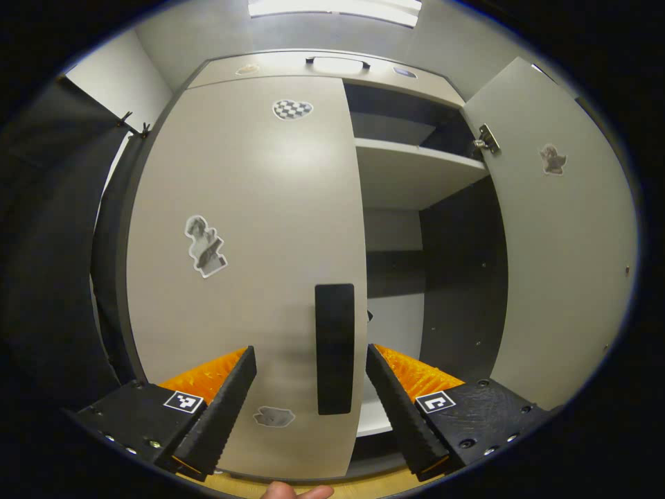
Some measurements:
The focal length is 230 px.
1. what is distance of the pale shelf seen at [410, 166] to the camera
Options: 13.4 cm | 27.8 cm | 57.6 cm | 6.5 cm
27.8 cm
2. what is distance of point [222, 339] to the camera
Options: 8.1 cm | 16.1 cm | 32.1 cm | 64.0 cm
16.1 cm
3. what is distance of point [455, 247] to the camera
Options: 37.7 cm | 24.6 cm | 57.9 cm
37.7 cm
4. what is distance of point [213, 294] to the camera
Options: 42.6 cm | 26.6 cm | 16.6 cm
16.6 cm
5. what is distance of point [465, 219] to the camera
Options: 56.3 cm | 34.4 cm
34.4 cm
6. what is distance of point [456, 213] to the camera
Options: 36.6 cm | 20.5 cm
36.6 cm
